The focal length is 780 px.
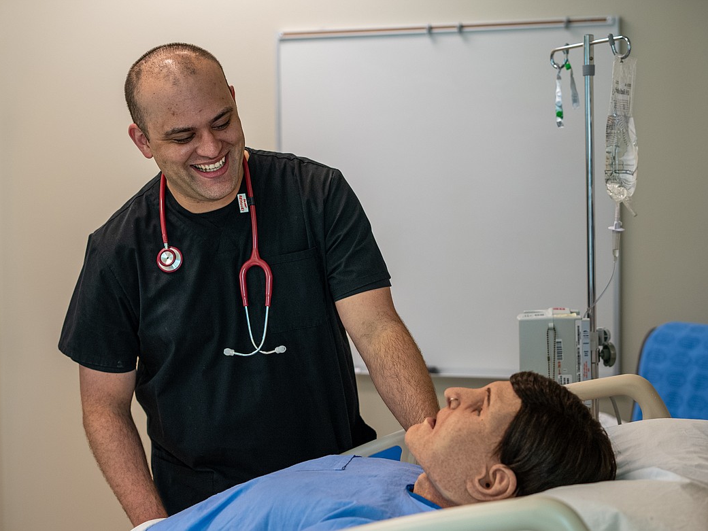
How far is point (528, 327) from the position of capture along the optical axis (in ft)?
7.00

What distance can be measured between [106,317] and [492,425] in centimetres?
88

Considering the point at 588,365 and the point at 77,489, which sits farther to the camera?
the point at 77,489

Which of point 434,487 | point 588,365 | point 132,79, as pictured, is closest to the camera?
point 434,487

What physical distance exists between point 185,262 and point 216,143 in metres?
0.27

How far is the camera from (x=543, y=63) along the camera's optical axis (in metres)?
2.73

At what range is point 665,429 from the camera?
122cm

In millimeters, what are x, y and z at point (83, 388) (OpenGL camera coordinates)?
(-578, -263, -1670)

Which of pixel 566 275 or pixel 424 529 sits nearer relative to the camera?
pixel 424 529

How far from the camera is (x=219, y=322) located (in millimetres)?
1614

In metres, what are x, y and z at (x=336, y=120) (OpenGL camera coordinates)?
(-0.07, 0.53, -2.88)

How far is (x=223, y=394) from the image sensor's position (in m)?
1.61

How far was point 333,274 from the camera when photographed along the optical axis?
1.63m

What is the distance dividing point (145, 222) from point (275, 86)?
1.38m

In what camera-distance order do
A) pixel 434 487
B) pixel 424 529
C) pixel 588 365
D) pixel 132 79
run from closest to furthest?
pixel 424 529 → pixel 434 487 → pixel 132 79 → pixel 588 365

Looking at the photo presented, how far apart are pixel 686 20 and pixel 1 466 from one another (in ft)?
10.2

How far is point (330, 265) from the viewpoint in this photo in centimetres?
164

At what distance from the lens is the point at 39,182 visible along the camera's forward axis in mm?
3092

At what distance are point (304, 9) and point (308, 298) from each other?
1.62m

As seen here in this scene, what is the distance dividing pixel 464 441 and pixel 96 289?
86 centimetres

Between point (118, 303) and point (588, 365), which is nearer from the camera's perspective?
point (118, 303)

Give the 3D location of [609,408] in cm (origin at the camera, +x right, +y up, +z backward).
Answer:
(94, -53, -289)

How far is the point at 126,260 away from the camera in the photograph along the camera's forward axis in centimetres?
163
